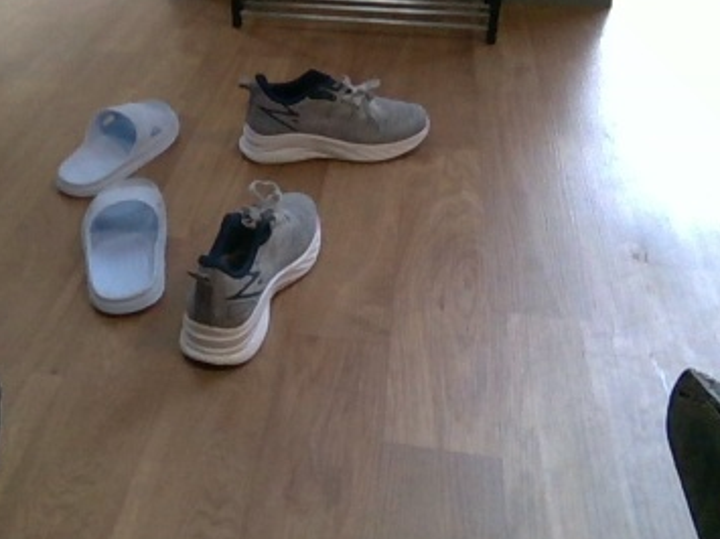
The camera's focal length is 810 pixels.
Query: 100 cm — is point 295,396 closer than that to the camera?
Result: Yes
Query: How far is point 339,92 from where the picture was taken? Report lengths in cm.
Result: 110.3 cm
Query: Give the depth of point 666,335 relative to the camera. Report lengths in cm.
Result: 89.0 cm
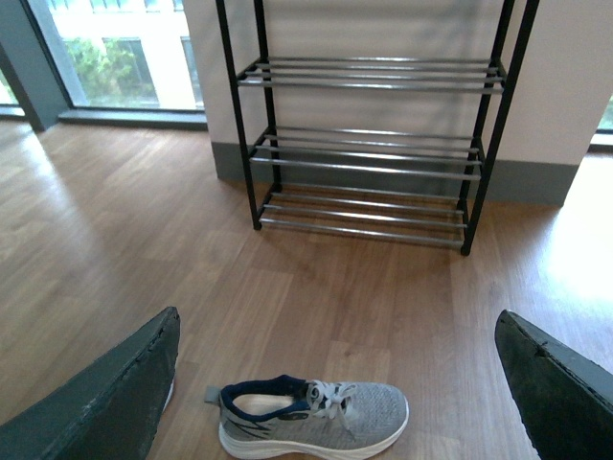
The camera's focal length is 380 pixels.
Query: 180 cm — is point 34,330 closer than that to the camera?
Result: Yes
Query: How far is point 85,102 from where the picture was taken? Report lengths in cm.
Result: 173.5 cm
Query: Give the depth of point 133,211 relative to the camera. Report lengths in cm.
Result: 104.3 cm
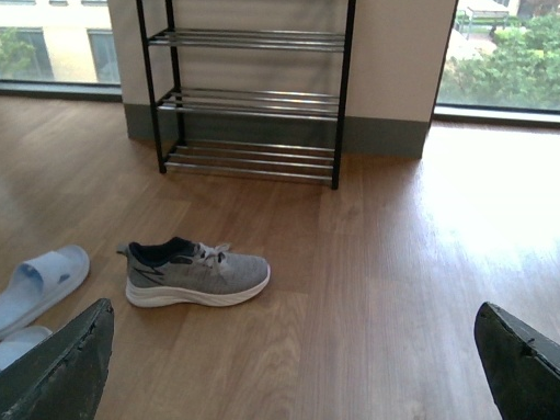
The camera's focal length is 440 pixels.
Query: 3.6 cm — is point 550,379 closer than that to the camera?
Result: No
Query: How far is point 502,246 from where the picture was taken? Report lengths in cm.
Result: 97.4 cm
Query: Give the depth of point 179,32 relative to the camera. Report lengths in cm.
Result: 123.0 cm
